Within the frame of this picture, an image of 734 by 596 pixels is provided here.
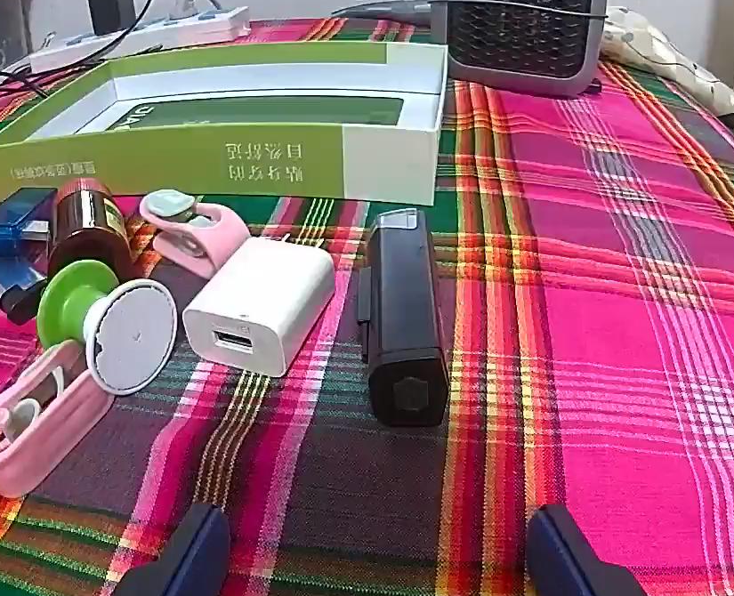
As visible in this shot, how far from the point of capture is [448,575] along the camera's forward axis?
0.108 meters

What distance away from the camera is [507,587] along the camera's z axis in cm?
10.5

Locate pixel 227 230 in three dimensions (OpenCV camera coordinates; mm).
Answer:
(-48, -24, 185)

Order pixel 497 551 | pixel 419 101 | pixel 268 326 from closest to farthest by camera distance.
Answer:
pixel 497 551, pixel 268 326, pixel 419 101

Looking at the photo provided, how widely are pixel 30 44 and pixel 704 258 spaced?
923 millimetres

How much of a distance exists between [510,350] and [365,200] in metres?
0.100

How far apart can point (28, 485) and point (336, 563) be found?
87 mm

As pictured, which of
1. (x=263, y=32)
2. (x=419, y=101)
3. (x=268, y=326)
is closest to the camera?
(x=268, y=326)

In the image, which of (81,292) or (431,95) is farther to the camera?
(431,95)

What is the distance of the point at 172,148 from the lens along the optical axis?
22.5 cm

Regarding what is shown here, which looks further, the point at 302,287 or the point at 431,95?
the point at 431,95

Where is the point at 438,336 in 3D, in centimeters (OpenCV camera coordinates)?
(1.7, 0.9, 13.2)

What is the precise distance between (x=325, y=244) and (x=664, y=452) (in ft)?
0.452

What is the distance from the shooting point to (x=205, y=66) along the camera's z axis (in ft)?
1.121

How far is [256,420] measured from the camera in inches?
5.63

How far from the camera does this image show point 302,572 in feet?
0.359

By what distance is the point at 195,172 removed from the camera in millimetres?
233

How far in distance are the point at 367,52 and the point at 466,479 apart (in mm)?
281

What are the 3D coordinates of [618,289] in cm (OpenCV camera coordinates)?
(9.2, -0.5, 18.6)

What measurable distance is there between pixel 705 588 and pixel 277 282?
14.2 centimetres

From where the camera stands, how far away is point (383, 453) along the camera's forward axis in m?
0.135

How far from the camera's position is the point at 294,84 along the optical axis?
1.125ft

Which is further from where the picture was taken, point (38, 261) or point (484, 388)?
point (38, 261)
